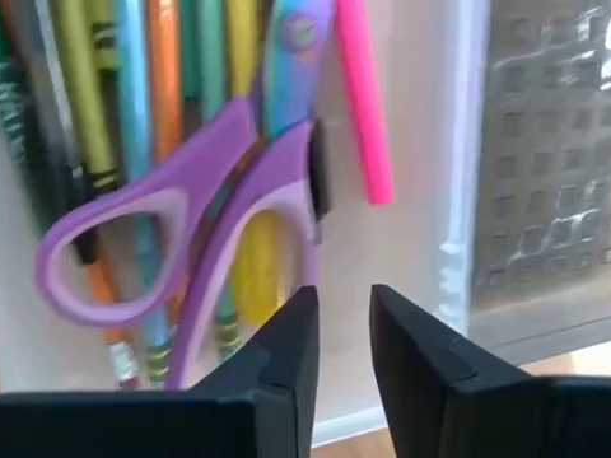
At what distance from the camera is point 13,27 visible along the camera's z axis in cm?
10.1

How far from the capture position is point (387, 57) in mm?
141

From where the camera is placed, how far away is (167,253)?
0.362 feet

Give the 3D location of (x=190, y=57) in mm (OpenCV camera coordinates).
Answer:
(-32, -47, 113)

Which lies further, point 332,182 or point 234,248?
point 332,182

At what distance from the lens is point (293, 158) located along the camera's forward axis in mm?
115

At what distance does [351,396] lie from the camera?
17.7cm

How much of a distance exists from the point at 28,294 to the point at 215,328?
2.31 inches

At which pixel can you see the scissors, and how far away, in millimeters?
[189, 218], 106 millimeters

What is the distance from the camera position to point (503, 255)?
185 mm

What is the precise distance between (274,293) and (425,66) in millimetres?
95

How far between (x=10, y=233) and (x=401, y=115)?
0.431 feet

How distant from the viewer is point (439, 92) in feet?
0.494

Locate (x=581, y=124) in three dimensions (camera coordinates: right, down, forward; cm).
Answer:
(12.0, -4.6, 17.9)

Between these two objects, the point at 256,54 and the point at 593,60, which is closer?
the point at 256,54

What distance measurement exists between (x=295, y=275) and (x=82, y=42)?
0.088 meters

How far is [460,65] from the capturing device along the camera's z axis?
150mm

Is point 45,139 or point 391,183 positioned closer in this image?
point 45,139

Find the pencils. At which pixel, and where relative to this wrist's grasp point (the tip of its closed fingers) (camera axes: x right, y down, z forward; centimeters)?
(80, 88), offset (-6.8, -5.5, -0.3)
